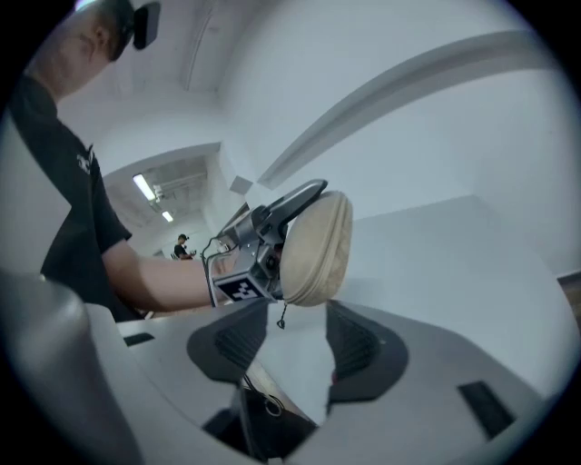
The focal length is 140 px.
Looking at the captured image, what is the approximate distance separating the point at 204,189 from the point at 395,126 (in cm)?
494.2

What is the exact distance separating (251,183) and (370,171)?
128.1 centimetres

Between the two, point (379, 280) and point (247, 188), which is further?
point (247, 188)

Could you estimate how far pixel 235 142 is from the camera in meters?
1.442

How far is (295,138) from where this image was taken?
92.2 cm

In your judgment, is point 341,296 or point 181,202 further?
point 181,202

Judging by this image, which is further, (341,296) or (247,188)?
(247,188)

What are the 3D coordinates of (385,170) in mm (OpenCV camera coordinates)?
(594, -407, 731)

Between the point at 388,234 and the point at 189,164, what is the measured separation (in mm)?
4266

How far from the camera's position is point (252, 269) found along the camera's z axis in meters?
0.143

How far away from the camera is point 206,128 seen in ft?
4.264

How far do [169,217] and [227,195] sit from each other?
407.0 cm

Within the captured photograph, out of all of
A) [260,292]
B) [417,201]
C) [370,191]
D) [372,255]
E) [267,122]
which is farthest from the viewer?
[267,122]

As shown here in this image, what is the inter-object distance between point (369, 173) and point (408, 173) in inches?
10.18

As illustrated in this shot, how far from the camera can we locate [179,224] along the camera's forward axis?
469.4 cm

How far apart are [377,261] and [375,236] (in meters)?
0.222

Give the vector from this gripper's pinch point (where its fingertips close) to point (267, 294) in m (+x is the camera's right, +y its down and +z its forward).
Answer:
(-0.021, 0.015, 0.039)

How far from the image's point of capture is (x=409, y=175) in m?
0.636

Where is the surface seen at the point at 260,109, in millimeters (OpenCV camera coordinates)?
(-304, -1176, 1013)

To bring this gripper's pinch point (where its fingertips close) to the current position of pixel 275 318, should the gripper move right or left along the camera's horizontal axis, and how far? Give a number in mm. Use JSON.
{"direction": "left", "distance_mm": 48}

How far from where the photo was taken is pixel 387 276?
344 mm

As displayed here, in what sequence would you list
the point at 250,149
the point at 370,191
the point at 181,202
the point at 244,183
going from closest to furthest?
the point at 370,191, the point at 250,149, the point at 244,183, the point at 181,202

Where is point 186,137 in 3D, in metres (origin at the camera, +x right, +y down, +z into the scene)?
(-1.244, -1.136, 1.175)

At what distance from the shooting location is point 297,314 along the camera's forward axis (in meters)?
0.385

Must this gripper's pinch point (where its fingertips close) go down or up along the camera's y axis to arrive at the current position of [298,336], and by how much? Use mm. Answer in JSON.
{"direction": "down", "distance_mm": 208}

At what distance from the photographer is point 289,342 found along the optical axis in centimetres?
29.2

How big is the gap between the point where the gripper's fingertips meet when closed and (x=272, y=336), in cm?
33.3
